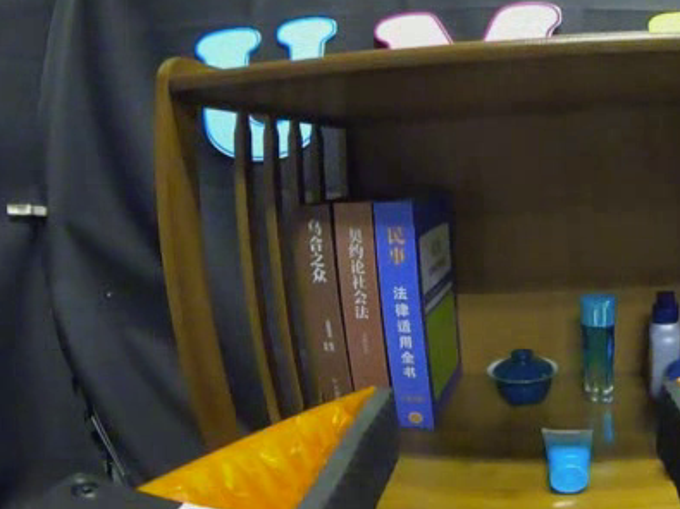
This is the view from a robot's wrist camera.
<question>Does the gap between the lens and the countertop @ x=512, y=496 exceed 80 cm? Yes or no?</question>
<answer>No</answer>
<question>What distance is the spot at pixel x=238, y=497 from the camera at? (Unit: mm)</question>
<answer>About 99 mm</answer>
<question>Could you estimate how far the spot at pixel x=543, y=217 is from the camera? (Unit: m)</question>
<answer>About 0.677 m</answer>
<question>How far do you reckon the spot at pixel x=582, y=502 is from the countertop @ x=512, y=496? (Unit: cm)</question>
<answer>About 5.7 cm</answer>
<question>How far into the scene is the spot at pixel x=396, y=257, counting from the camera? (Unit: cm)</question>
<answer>About 54.9 cm</answer>
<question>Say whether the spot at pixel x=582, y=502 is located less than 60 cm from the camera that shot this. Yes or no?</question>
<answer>Yes</answer>
